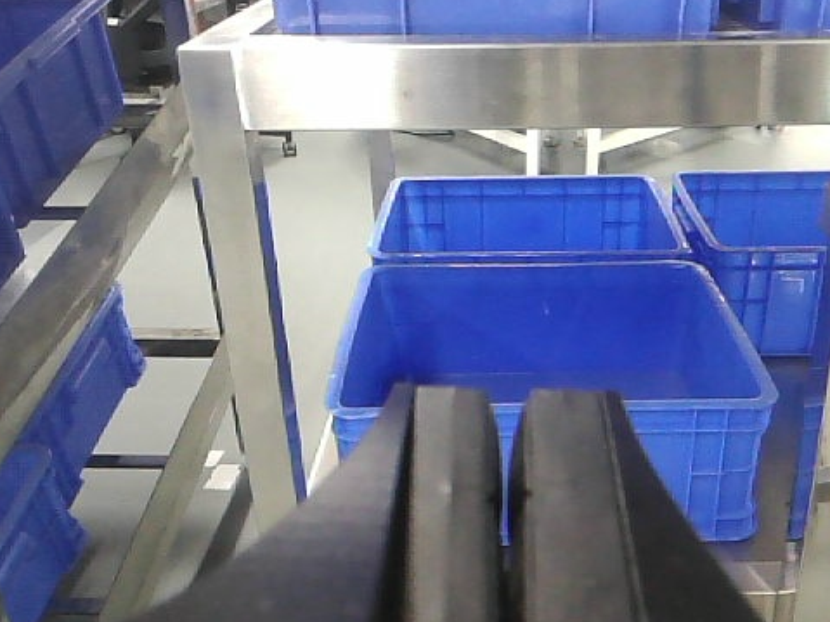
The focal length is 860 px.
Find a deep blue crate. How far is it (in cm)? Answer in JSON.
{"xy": [643, 330], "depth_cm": 109.4}
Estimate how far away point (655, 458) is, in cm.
81.3
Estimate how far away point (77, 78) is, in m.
1.172
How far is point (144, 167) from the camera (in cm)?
110.4
